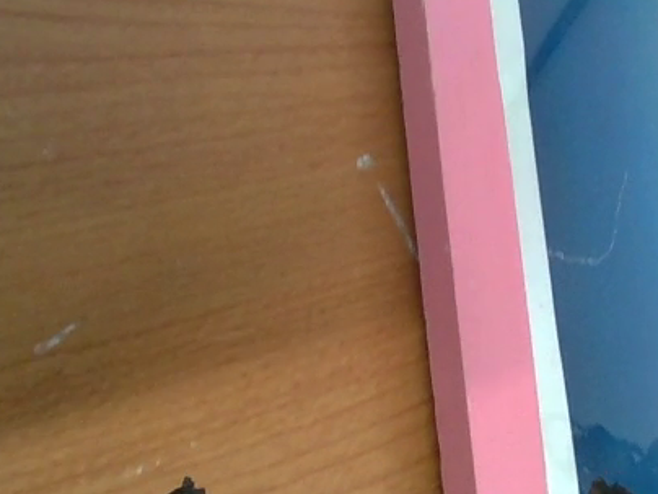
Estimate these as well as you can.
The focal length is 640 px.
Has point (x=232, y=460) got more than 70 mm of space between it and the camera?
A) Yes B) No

A

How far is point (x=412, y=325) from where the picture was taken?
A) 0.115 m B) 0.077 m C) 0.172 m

C

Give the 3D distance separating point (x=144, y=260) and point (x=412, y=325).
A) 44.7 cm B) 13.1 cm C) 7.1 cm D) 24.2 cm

C

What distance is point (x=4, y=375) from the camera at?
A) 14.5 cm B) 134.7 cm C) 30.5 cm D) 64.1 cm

A

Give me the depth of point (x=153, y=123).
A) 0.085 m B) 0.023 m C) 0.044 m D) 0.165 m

D

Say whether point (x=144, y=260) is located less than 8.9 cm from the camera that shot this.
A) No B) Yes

A

